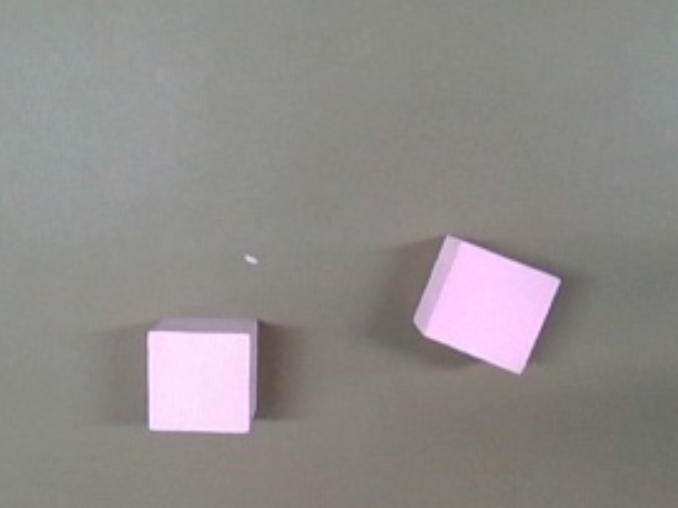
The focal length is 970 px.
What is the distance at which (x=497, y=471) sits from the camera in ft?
2.067

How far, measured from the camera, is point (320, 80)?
611 mm

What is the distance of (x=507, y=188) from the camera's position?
61.8 centimetres

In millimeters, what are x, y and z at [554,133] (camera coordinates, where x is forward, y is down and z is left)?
(615, -74, -134)

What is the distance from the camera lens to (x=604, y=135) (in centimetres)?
61.6

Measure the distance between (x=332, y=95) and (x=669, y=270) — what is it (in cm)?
24.0

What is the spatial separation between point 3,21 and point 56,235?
0.137 metres

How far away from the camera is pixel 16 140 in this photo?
0.610 meters

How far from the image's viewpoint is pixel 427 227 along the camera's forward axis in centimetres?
61.9

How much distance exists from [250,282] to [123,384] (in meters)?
0.107

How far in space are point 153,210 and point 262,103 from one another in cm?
9.7

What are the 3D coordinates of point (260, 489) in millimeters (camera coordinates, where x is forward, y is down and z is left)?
(629, 156, 52)

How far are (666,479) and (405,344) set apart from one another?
0.636 feet

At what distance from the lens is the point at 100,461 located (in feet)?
2.054

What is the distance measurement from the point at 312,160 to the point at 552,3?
0.175m

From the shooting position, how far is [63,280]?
2.026 ft

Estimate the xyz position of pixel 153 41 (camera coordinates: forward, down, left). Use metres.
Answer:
(0.607, -0.132, 0.116)

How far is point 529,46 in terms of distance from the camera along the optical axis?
61.1 cm
